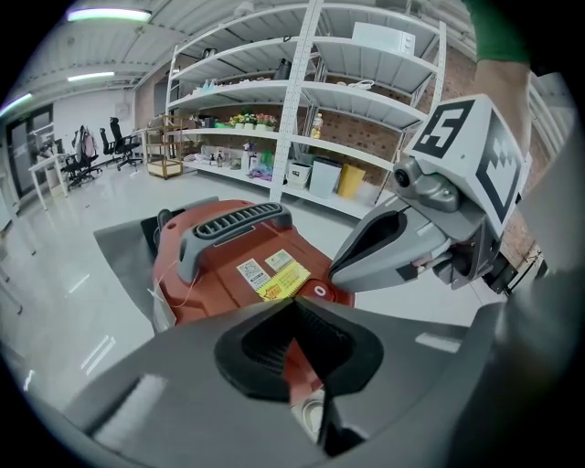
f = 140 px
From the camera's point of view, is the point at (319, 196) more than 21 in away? Yes.
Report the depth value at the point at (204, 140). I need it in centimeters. Approximately 183.8 cm.
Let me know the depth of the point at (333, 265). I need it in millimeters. Approximately 139 mm.
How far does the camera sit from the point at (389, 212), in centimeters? Approximately 12.7 cm.
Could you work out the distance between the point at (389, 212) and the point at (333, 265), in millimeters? Approximately 83 mm.
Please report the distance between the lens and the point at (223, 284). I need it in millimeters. Approximately 116 mm.
